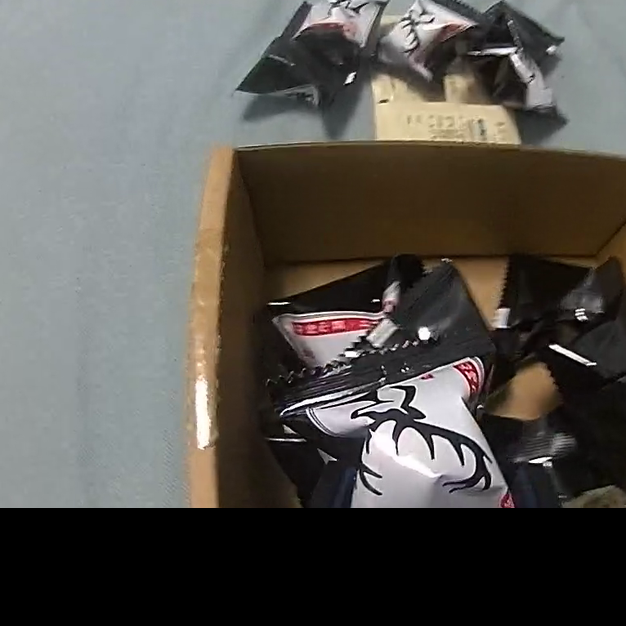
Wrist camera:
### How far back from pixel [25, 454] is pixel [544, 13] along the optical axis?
13.9 cm.

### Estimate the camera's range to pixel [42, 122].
30.0 cm.

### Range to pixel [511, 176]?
17.4 cm.

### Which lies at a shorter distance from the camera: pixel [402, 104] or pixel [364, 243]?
Pixel [364, 243].

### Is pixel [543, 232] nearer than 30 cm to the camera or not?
Yes.

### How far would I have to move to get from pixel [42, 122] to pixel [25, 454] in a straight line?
21.1 cm.

